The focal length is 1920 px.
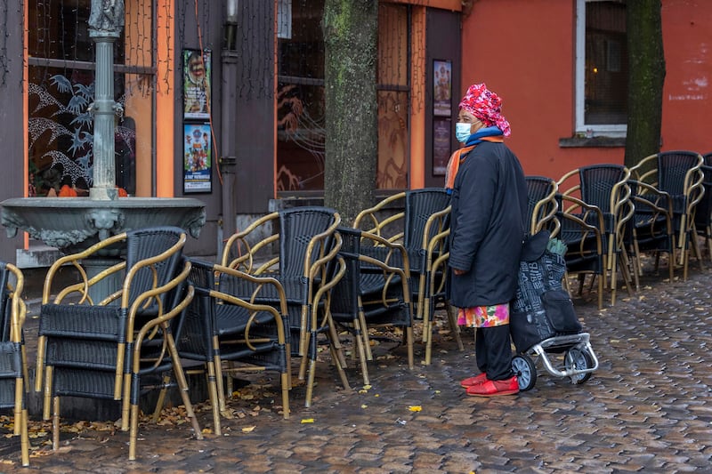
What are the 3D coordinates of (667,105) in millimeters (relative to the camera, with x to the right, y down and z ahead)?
(4278, -1811, 26437)

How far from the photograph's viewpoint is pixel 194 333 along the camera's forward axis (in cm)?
993

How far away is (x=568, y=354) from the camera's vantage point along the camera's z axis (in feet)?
38.2

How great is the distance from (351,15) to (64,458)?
6.61 metres

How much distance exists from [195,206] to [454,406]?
224 centimetres

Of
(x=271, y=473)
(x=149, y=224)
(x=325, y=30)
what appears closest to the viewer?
(x=271, y=473)

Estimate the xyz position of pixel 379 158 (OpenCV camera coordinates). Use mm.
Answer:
(329, -1093, 26822)

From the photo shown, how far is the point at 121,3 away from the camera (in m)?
12.7

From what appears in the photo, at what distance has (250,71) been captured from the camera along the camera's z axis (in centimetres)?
2263

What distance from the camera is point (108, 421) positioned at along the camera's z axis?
398 inches

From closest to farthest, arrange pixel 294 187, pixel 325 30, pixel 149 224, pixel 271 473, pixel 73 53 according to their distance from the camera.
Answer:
pixel 271 473 → pixel 149 224 → pixel 325 30 → pixel 73 53 → pixel 294 187

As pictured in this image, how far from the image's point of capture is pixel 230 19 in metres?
21.7

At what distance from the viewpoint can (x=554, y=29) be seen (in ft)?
90.7

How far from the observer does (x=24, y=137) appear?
18.6m

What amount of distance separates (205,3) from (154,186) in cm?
221

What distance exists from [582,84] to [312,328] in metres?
17.2

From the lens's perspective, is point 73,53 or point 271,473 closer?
point 271,473

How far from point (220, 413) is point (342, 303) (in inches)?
69.5

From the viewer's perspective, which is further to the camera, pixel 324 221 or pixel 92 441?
pixel 324 221

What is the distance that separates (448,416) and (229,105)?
1204 cm

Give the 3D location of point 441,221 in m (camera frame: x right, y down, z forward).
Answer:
(0.60, -0.11, 13.44)

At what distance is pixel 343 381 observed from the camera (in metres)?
11.5
